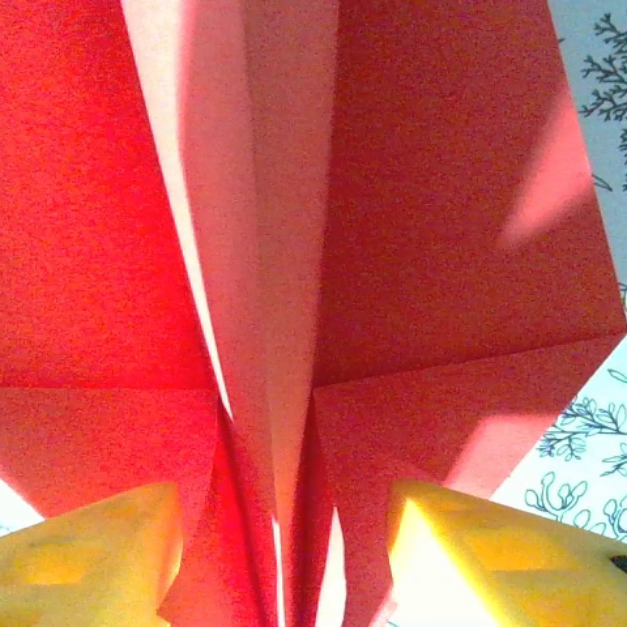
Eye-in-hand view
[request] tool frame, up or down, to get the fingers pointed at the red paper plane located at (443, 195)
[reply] Move the gripper up.
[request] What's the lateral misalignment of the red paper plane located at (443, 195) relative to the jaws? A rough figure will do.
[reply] Probably 3 cm right.
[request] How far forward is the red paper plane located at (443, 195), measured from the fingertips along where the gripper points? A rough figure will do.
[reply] Looks like 2 cm.
